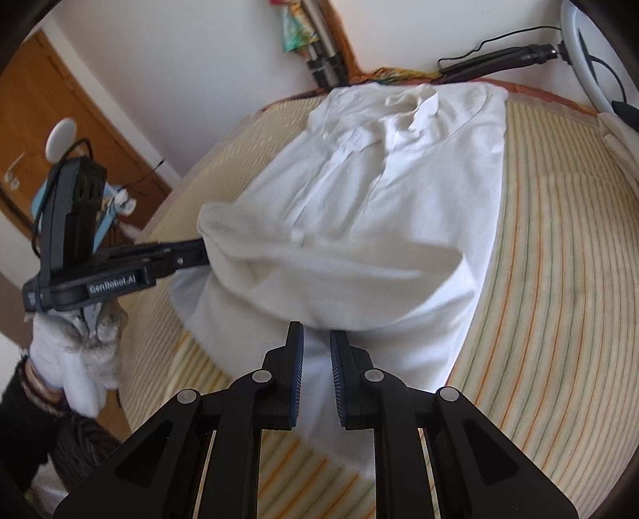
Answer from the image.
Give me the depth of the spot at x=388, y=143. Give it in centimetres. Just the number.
18.5

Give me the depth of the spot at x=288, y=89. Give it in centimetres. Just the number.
48.4

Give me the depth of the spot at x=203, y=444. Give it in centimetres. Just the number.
5.6

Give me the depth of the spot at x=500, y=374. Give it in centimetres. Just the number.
8.5

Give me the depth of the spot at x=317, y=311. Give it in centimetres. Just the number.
12.1

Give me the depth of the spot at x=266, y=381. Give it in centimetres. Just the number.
7.4

